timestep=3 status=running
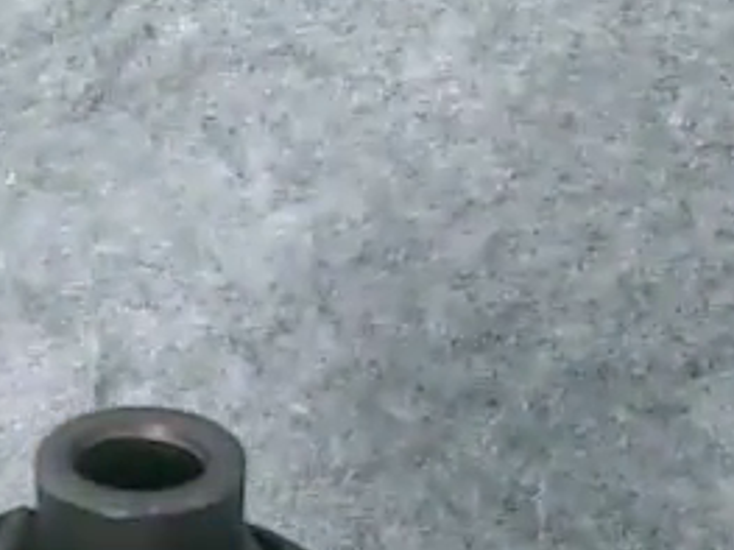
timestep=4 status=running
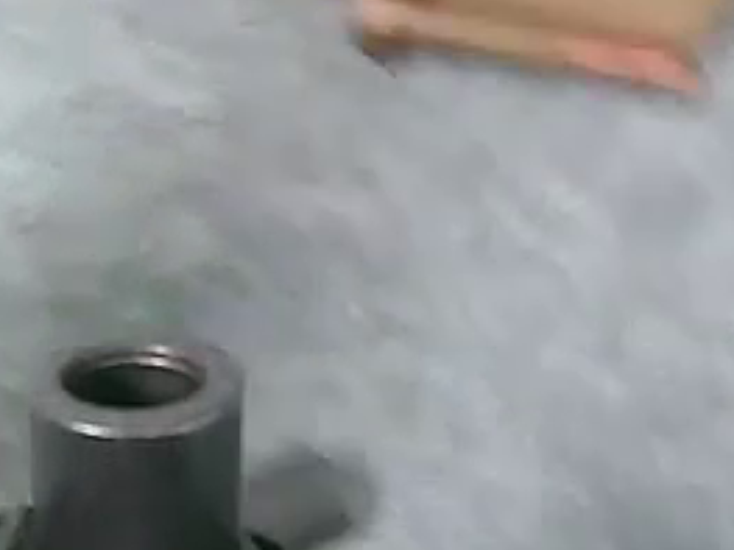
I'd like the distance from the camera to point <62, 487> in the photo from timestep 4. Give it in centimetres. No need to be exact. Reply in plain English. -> The range from the camera to point <62, 487> in the photo from timestep 4 is 10 cm.
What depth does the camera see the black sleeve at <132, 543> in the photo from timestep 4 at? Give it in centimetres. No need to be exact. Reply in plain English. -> The depth of the black sleeve at <132, 543> in the photo from timestep 4 is 10 cm.
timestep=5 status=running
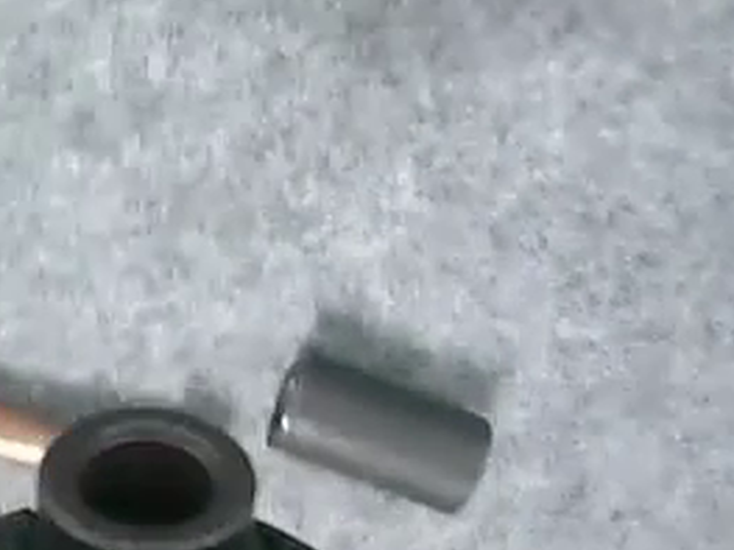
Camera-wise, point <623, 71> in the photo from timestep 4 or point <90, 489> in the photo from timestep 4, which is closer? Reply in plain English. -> Depth-wise, of point <623, 71> in the photo from timestep 4 and point <90, 489> in the photo from timestep 4, the nearer is point <90, 489> in the photo from timestep 4.
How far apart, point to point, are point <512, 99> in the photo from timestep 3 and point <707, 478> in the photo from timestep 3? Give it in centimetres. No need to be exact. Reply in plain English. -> Point <707, 478> in the photo from timestep 3 lies at a distance from point <512, 99> in the photo from timestep 3 of about 8 cm.
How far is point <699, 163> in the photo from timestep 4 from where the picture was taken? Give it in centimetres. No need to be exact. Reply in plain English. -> The range from the camera to point <699, 163> in the photo from timestep 4 is 28 cm.
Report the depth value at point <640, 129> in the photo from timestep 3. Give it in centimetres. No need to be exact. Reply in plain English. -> The distance from the camera to point <640, 129> in the photo from timestep 3 is 25 cm.
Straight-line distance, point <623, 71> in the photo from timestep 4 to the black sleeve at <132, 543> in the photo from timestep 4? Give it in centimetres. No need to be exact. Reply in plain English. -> The estimated distance from the black sleeve at <132, 543> in the photo from timestep 4 to point <623, 71> in the photo from timestep 4 is 21 cm.
